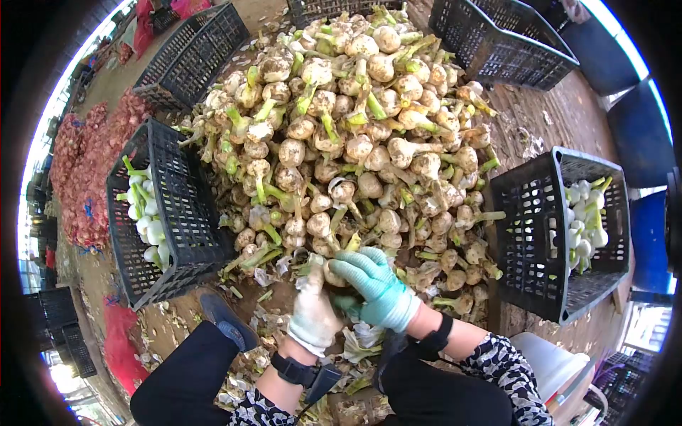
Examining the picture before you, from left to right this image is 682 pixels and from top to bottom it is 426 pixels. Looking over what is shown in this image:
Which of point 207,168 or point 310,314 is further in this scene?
point 207,168

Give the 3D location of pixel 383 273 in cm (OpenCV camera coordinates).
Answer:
(4.5, 7.0, 29.4)

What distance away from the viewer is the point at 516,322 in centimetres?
41.7

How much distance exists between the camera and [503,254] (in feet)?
1.351

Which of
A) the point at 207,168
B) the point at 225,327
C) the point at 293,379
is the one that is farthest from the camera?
the point at 207,168

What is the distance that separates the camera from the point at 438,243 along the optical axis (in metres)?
0.486

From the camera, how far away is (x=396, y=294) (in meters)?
0.290

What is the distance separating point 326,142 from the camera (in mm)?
376

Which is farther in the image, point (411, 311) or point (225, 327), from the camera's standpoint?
point (225, 327)

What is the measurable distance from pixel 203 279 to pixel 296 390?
1.502ft

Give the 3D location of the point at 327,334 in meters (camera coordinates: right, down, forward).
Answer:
(-0.033, 0.164, 0.290)

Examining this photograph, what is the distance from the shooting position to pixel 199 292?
1.670 feet

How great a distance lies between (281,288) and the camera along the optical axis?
1.709 feet

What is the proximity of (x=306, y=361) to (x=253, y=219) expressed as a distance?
0.336 meters

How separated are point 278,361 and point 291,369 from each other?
0.074 ft

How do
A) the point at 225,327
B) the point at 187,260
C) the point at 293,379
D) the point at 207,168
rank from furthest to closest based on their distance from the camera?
the point at 207,168 → the point at 225,327 → the point at 187,260 → the point at 293,379

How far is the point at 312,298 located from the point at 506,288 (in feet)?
1.411

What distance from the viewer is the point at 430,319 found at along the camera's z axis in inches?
11.07

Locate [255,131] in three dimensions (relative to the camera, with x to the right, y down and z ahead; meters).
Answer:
(-0.160, -0.155, 0.324)

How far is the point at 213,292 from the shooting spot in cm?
51.2

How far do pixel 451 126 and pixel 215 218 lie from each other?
625mm

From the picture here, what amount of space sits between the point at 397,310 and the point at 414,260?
25.6cm

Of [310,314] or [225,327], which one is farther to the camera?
[225,327]
